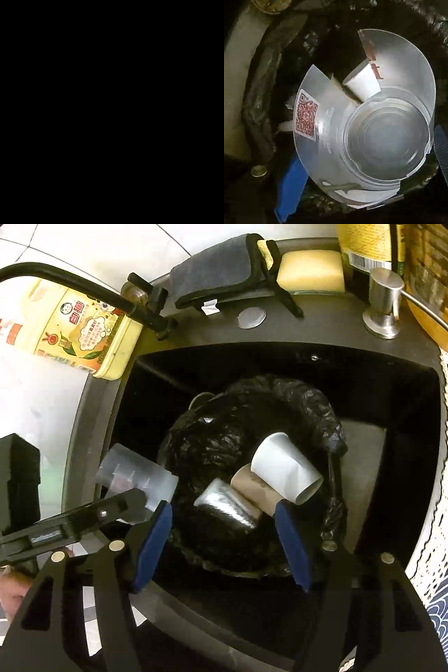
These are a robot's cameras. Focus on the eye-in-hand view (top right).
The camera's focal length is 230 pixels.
From the camera's viewpoint, the closer of pixel (x=370, y=222) and pixel (x=241, y=11) is pixel (x=370, y=222).
Of pixel (x=270, y=124) and pixel (x=228, y=80), the camera is closer to pixel (x=270, y=124).
Comparing how far pixel (x=273, y=139) and pixel (x=310, y=43) are from the camera, the nearer is pixel (x=273, y=139).
Pixel (x=326, y=53) appears at a camera distance of 30.2 centimeters.
